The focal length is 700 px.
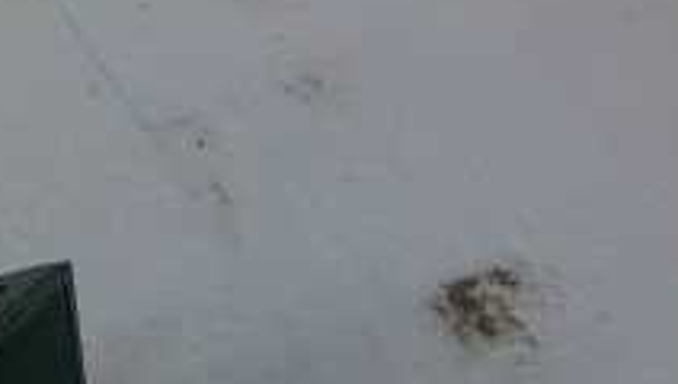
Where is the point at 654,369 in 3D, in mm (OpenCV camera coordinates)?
(67, 38, 145)

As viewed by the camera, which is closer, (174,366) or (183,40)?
(174,366)

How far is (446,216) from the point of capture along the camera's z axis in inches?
6.43

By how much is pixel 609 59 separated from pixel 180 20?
0.400 feet

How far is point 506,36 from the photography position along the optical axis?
206mm

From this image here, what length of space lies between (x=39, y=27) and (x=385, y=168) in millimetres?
99

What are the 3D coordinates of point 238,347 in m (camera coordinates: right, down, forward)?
(-0.020, 0.031, 0.138)

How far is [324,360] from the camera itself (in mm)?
138

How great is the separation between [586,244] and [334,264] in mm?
60

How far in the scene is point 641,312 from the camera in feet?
0.504

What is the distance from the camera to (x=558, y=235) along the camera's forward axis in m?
0.164

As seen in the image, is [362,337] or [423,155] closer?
[362,337]

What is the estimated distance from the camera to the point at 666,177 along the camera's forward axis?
179 millimetres

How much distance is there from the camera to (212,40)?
191 mm

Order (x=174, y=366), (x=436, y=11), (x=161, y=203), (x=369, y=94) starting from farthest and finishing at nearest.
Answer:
(x=436, y=11)
(x=369, y=94)
(x=161, y=203)
(x=174, y=366)

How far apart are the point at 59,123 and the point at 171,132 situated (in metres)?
0.027

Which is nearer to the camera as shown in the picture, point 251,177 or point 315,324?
point 315,324

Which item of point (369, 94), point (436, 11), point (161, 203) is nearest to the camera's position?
point (161, 203)

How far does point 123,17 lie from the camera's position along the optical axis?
19.3 centimetres

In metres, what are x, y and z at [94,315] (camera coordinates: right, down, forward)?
(-0.050, 0.025, 0.138)

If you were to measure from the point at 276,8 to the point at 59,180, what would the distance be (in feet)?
0.266

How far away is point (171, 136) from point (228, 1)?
53 millimetres

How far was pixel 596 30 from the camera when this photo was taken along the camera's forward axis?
0.213 m
